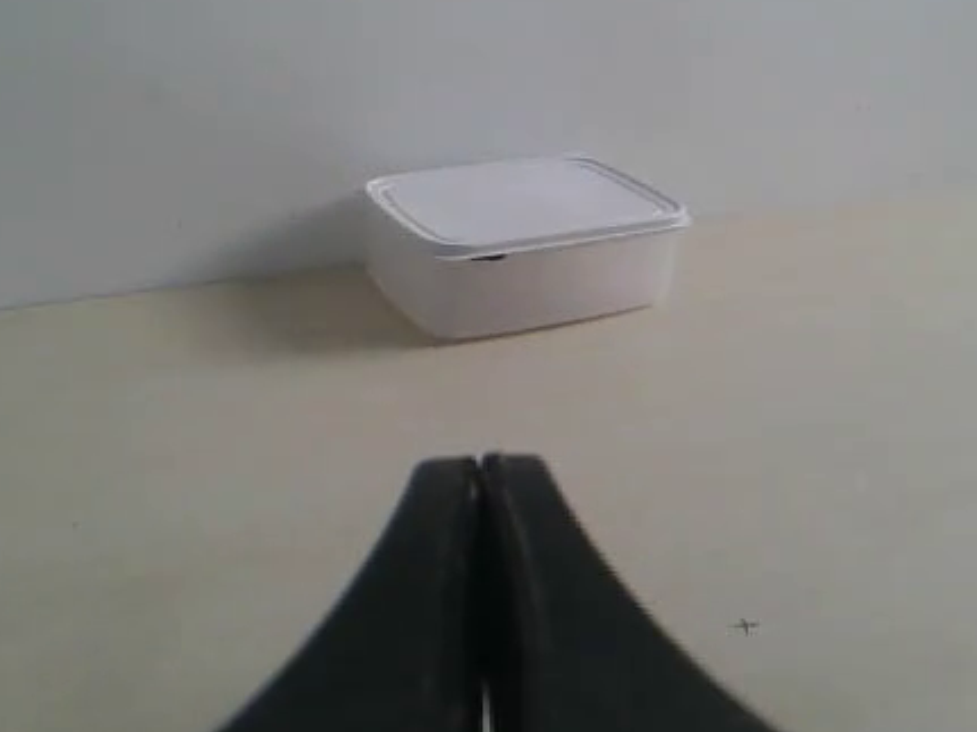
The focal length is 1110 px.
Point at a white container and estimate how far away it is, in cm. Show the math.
Position in the image: (508, 245)
Edge pixels: (367, 263), (687, 225)
Size in the image = √((687 - 367)² + (263 - 225)²) = 322 px
Real size ≈ 20.0 cm
Distance = focal length × real size / size in the image = 1110 × 20.0 / 322 = 68.9 cm
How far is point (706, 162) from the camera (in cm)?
82.0
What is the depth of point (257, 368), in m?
0.609
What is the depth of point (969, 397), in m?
0.613
